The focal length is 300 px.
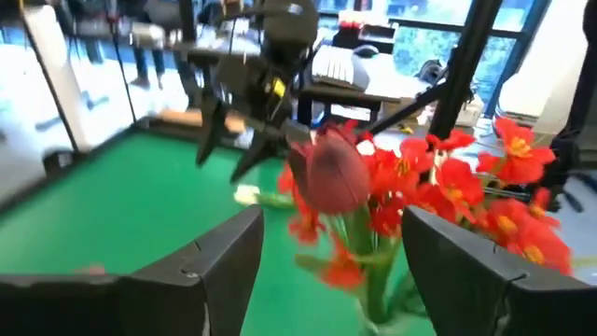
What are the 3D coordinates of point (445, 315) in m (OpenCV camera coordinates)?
(0.038, 0.038, 0.079)

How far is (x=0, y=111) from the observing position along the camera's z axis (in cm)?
275.9

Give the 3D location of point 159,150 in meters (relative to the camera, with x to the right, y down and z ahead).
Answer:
(-0.340, -0.049, 0.721)

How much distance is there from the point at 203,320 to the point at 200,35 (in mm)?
1219

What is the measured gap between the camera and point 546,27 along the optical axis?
2.486m

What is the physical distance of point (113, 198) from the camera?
568mm

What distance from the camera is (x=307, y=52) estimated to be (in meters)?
0.331

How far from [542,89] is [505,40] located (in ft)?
2.175

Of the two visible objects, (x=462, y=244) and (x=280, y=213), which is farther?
(x=280, y=213)

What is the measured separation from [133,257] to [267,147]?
0.290m

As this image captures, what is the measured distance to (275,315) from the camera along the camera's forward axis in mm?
411

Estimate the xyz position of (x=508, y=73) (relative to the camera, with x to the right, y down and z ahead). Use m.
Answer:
(1.999, -0.941, 2.876)

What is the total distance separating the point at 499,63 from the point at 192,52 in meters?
3.025

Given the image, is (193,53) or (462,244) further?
(193,53)

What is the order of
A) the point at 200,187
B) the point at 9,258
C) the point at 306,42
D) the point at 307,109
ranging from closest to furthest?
the point at 306,42 < the point at 9,258 < the point at 200,187 < the point at 307,109

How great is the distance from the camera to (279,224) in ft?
1.819

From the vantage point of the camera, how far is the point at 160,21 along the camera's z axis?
2148 millimetres

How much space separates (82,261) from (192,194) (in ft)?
0.688

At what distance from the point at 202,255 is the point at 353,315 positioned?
0.406m

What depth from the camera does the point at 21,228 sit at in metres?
0.488

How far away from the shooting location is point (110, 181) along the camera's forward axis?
609mm

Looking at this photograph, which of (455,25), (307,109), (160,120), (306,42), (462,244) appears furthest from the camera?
(455,25)

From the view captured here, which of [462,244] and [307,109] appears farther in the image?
[307,109]
